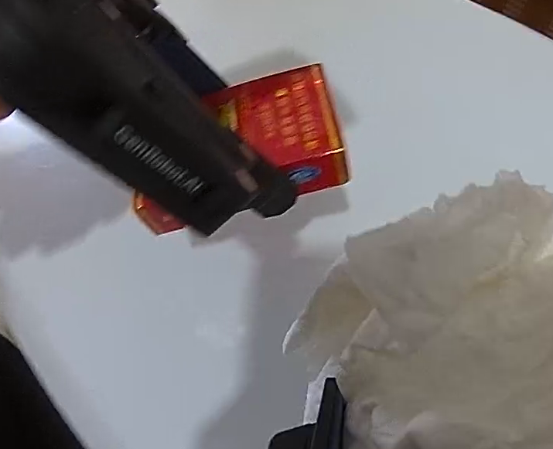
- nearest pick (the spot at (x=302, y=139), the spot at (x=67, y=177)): The spot at (x=302, y=139).
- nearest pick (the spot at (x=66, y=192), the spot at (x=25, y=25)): The spot at (x=25, y=25).
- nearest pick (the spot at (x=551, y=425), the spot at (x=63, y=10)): The spot at (x=551, y=425).
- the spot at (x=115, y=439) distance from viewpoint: 20.1 cm.
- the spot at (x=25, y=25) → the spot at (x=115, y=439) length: 18.6 cm.
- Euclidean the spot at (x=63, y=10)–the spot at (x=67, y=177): 23.7 cm.
